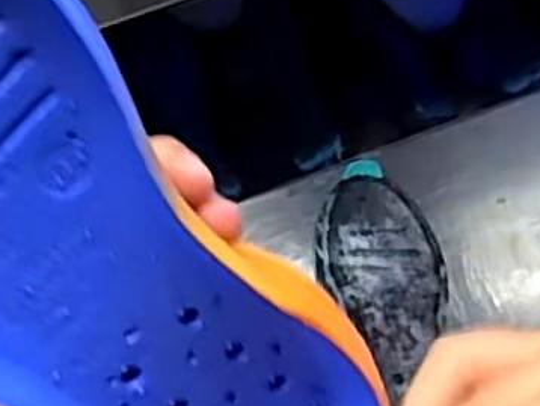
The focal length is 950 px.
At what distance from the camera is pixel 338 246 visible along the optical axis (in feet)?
2.273

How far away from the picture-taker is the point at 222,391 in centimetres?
27.7

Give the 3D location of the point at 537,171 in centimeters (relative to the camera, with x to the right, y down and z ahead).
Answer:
(20.0, -2.5, 74.4)

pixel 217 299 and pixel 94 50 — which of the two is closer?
pixel 94 50

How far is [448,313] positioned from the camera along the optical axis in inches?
27.00

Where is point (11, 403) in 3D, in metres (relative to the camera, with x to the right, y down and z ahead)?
(-0.067, 0.052, 0.244)

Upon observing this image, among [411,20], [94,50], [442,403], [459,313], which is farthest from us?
[411,20]

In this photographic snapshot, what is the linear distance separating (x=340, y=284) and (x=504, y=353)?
430mm

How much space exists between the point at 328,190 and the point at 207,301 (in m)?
0.448

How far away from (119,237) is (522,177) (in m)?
0.550

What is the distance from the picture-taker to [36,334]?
0.244 meters

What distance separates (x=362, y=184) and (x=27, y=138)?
498 millimetres

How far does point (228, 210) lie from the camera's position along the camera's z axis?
24.5cm

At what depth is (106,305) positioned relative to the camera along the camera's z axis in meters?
0.249

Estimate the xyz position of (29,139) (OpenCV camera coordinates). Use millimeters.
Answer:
(-58, -15, 223)

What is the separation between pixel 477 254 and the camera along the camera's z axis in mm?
719

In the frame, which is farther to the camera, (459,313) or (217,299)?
(459,313)

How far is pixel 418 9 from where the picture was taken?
82.4 cm

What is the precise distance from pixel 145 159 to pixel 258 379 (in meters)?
0.087

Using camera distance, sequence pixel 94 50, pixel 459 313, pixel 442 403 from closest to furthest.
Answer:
1. pixel 94 50
2. pixel 442 403
3. pixel 459 313

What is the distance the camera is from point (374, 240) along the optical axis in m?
0.696

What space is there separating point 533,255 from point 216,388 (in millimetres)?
495
